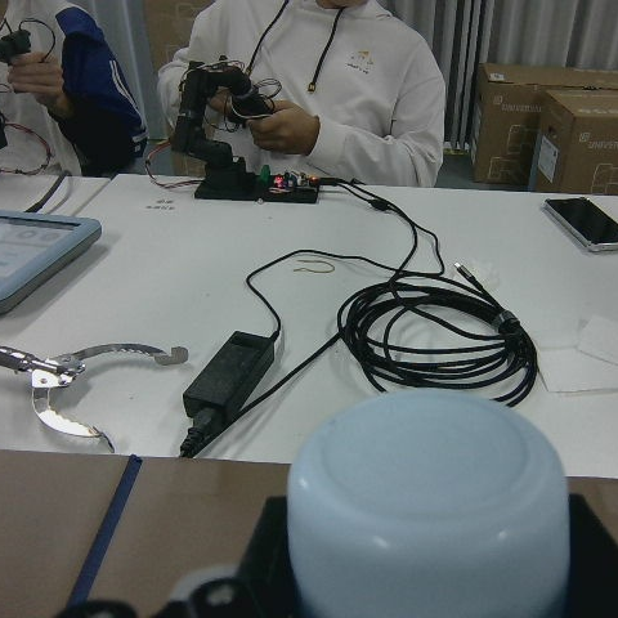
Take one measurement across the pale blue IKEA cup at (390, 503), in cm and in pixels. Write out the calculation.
Real span ≈ 5.6 cm
Opposite edges: (287, 503), (568, 503)
Span in pixels = 568 - 287 = 281 px
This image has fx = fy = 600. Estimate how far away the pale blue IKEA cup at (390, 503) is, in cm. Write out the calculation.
Depth = focal length · real span / span in pixels = 600 · 5.6 / 281 = 12.0 cm
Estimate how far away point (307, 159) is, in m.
1.207
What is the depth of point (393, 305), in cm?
72.3
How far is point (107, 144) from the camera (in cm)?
127.1
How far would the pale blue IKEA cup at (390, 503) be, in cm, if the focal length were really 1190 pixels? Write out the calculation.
Depth = focal length · real span / span in pixels = 1190 · 5.6 / 281 = 23.7 cm
